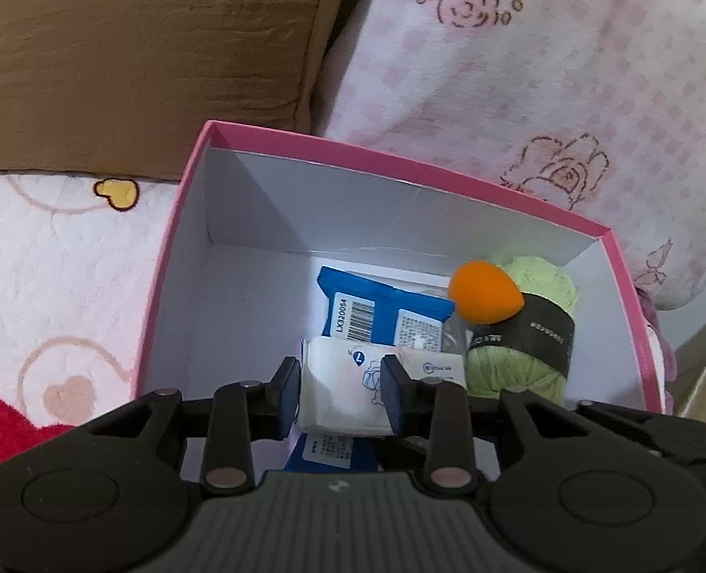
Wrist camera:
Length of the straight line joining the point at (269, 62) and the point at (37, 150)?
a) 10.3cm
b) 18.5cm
b
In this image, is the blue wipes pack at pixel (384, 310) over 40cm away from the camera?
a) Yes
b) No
b
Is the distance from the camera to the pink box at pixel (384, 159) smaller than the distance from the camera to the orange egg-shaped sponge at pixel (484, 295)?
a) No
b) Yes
b
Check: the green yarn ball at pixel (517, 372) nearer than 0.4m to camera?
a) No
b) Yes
b
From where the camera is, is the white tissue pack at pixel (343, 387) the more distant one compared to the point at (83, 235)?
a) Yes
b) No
b
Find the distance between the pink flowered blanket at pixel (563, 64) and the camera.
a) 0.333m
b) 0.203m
b
